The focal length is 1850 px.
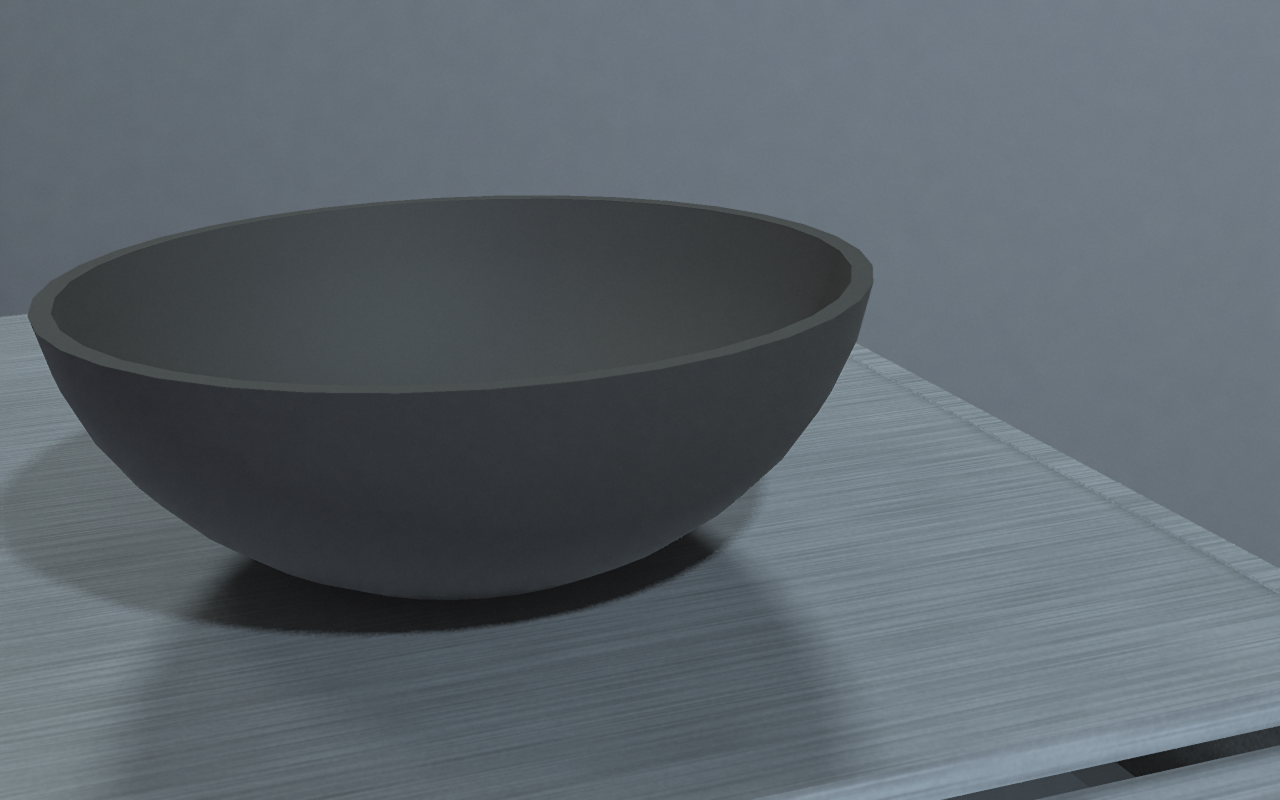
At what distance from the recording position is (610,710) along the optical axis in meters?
0.22

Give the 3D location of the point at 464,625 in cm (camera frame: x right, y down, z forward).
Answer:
(-2.3, 3.0, 24.4)

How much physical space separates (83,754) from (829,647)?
91 millimetres

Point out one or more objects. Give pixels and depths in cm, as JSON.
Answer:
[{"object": "bowl", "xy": [450, 318], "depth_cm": 31.7}]

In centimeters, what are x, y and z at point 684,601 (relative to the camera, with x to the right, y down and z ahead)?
(0.6, 2.7, 25.0)

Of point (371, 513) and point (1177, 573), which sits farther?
point (1177, 573)

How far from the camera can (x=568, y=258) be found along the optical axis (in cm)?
31.7

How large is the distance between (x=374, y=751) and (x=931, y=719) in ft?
0.21

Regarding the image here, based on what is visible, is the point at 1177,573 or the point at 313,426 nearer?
the point at 313,426

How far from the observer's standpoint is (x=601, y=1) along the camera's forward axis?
9.121 feet

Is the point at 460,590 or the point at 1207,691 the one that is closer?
the point at 1207,691

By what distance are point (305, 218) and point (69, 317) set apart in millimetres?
58

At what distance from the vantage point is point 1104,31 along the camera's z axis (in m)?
2.48

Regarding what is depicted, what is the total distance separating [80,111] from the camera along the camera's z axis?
10.728 ft

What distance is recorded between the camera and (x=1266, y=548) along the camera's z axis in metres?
2.58

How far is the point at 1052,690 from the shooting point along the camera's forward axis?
221 mm

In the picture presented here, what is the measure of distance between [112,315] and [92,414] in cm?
4.8

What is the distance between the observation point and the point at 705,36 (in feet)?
8.94
